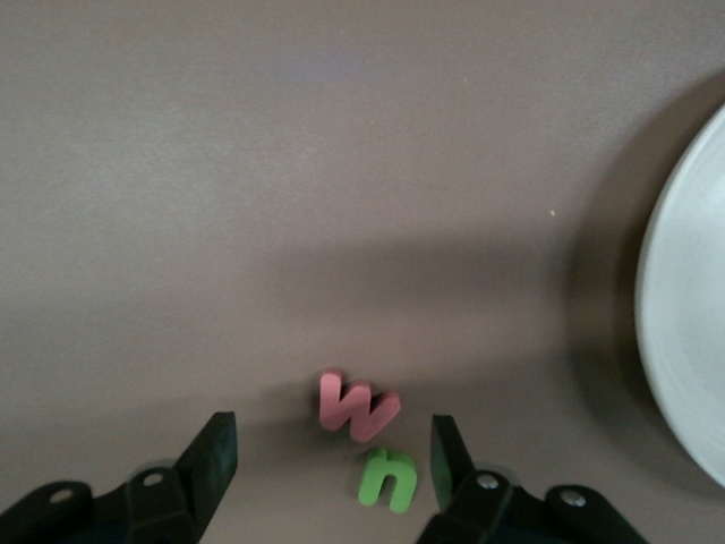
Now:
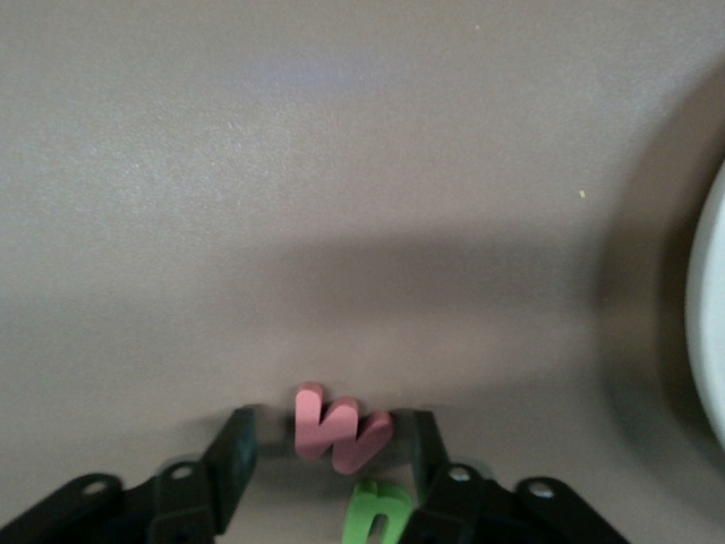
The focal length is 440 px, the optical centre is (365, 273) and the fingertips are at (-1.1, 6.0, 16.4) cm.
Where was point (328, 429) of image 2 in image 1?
[346, 405]
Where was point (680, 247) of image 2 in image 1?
[633, 255]
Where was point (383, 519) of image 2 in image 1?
[392, 479]
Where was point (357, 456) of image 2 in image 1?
[370, 427]
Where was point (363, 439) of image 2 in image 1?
[375, 413]
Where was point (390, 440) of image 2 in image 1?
[397, 414]
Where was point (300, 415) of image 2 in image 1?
[324, 394]
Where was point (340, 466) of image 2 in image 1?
[356, 435]
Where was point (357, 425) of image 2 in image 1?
[370, 402]
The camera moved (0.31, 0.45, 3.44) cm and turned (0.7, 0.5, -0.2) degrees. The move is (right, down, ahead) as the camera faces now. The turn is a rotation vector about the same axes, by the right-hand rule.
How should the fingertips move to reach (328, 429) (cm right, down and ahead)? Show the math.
Same point in image 1: (346, 405)
Lens distortion: small
Without the rotation = (346, 405) rotated by (-0.7, -0.5, 0.2) degrees = (342, 411)
Parallax in y = 411 - 429 = -18 px
Pixels from centre = 411 - 273 = 138 px
Depth = (focal length · move down - pixels from centre · move ahead) / parallax = (440 · 0.45 - 138 · 3.44) / (-18) = (198 - 474.72) / (-18) = -276.72 / (-18) = 15.4 cm
Right of the camera = (x - centre x) · depth / focal length = (328 - 365) · 15.4 / 440 = -1.3 cm
Down from the camera = (y - centre y) · depth / focal length = (429 - 273) · 15.4 / 440 = 5.5 cm
Offset = (right, down, depth) - fingertips = (-1.3, 5.5, 15.4) - (-1.1, 6.0, 16.4) = (-0.2, -0.5, -1.0) cm
Between the fingers? yes
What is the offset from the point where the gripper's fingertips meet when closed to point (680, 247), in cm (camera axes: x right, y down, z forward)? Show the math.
Same point in image 1: (633, 255)
Lens distortion: small
Without the rotation = (633, 255) rotated by (-0.7, -0.5, 0.2) degrees = (628, 261)
Parallax in x = 628 - 680 = -52 px
Pixels from centre = 628 - 365 = 263 px
Depth = (focal length · move right - pixels from centre · move ahead) / parallax = (440 · 0.31 - 263 · 3.44) / (-52) = (136.4 - 904.72) / (-52) = -768.32 / (-52) = 14.8 cm
Right of the camera = (x - centre x) · depth / focal length = (680 - 365) · 14.8 / 440 = 10.6 cm
Down from the camera = (y - centre y) · depth / focal length = (247 - 273) · 14.8 / 440 = -0.9 cm
Offset = (right, down, depth) - fingertips = (10.6, -0.9, 14.8) - (-1.1, 6.0, 16.4) = (11.7, -6.9, -1.6) cm
Between the fingers? no
